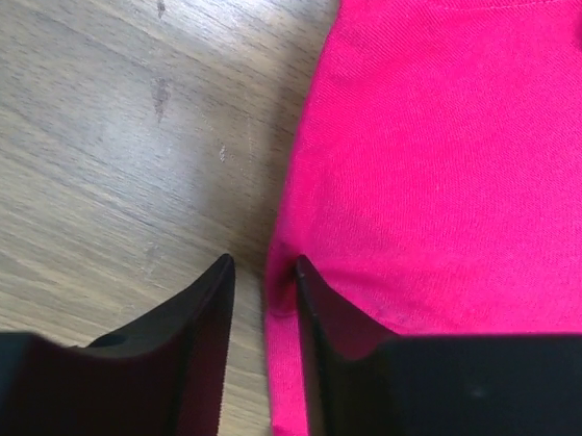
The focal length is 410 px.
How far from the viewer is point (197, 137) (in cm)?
13.5

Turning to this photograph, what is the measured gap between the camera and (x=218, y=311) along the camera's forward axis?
4.15 inches

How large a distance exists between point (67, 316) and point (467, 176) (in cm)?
15.9

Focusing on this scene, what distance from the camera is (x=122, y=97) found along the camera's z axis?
0.128 metres

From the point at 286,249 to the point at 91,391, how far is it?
0.104 meters

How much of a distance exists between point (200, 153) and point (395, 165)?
0.217 feet

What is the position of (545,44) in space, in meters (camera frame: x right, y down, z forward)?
(0.079, -0.054, 0.128)

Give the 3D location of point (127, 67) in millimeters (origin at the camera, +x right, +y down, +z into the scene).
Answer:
(-51, -47, 125)

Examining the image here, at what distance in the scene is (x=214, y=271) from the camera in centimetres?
12.3

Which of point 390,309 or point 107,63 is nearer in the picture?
point 107,63

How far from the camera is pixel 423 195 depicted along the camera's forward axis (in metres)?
0.144

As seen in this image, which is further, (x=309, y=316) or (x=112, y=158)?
(x=112, y=158)

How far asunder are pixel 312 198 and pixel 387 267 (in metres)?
0.040

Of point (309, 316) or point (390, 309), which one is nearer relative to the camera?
point (309, 316)

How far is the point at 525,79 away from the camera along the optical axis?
131 mm

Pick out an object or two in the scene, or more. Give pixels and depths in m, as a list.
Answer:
- cloth (444, 147): 0.138 m

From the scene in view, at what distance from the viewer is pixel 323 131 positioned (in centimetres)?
13.2

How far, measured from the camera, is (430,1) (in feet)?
0.393
